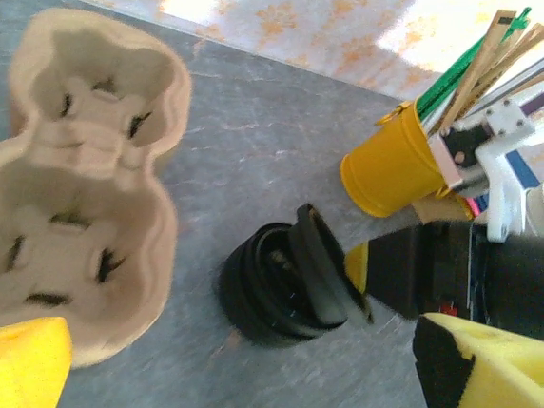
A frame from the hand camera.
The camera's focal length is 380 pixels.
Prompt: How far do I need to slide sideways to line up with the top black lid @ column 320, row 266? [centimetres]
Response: Looks like 5.3cm to the right.

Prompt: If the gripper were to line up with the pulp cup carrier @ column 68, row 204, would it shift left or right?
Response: Hmm, left.

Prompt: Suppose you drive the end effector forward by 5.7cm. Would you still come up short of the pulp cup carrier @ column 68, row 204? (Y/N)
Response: Y.

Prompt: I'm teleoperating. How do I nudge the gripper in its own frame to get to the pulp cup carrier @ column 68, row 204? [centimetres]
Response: Shift 10.0cm to the left, 2.7cm down and 12.3cm forward.

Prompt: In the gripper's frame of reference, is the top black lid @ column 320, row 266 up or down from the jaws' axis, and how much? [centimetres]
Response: The up/down move of the end effector in its own frame that lines it up with the top black lid @ column 320, row 266 is 7.6cm down.

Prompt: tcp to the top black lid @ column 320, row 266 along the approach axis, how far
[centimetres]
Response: 13.2cm forward.

